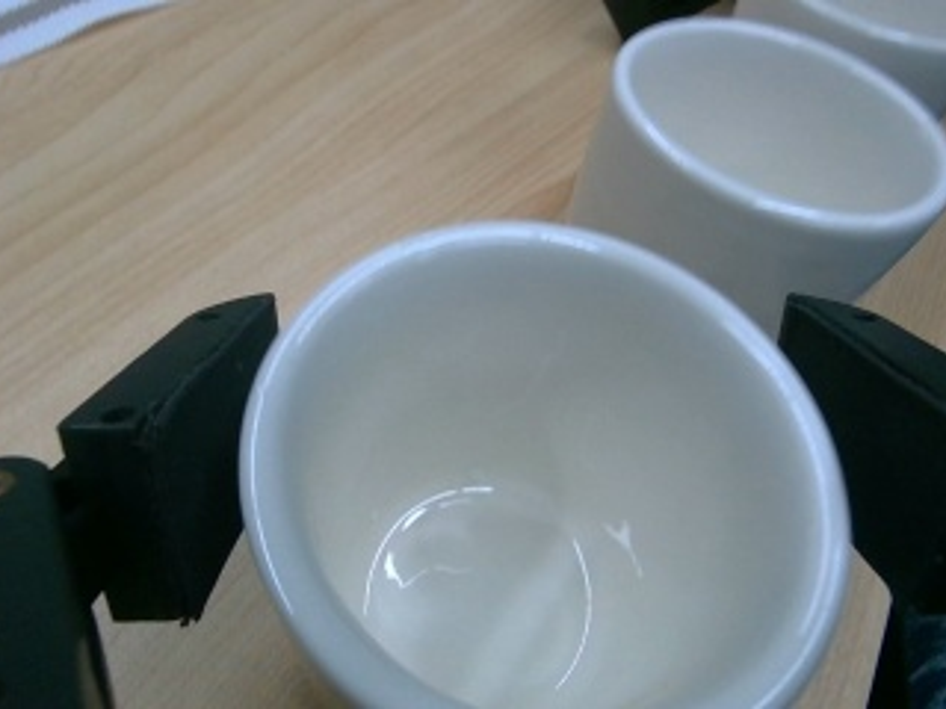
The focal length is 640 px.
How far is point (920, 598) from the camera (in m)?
0.077
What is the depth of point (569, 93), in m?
0.239
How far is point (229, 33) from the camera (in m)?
0.228
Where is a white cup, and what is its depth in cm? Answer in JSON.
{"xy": [770, 163], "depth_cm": 14.0}
